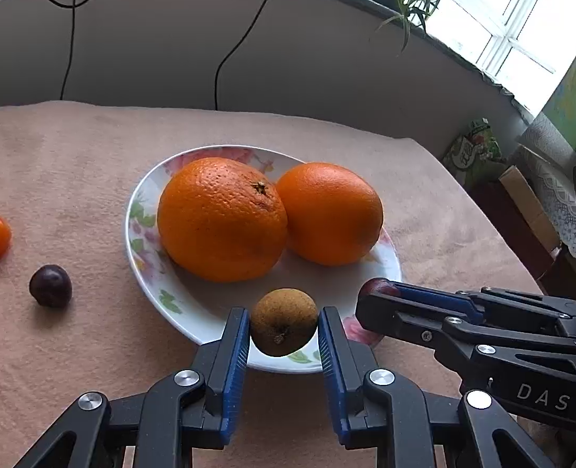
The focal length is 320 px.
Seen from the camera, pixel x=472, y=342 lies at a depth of 10.5 cm.
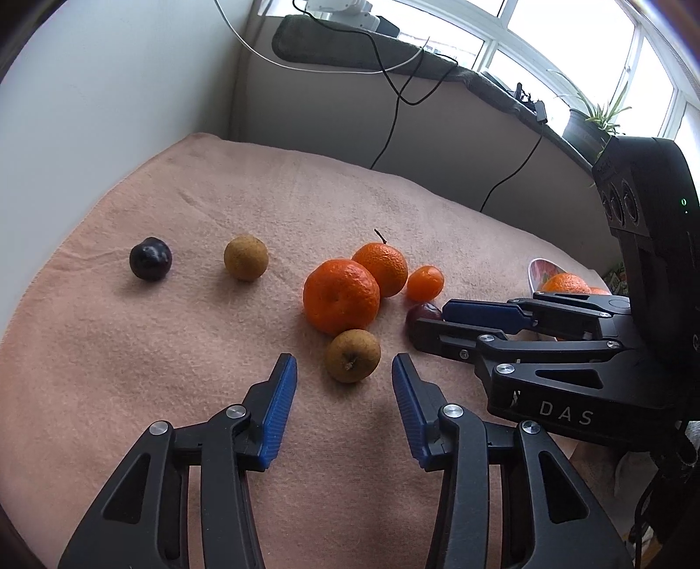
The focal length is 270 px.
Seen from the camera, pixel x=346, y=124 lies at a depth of 37.9 cm.
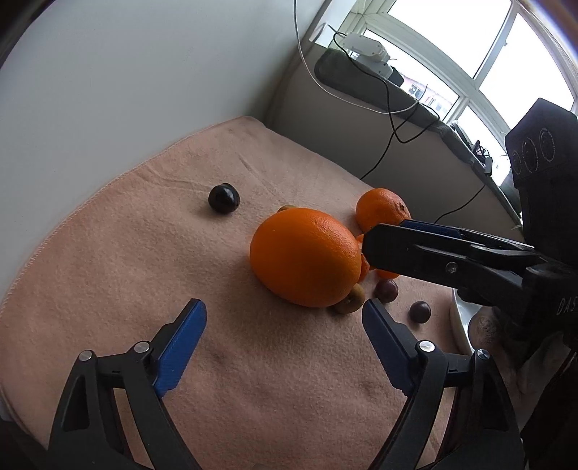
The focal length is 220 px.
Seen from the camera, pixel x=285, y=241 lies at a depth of 12.7 cm.
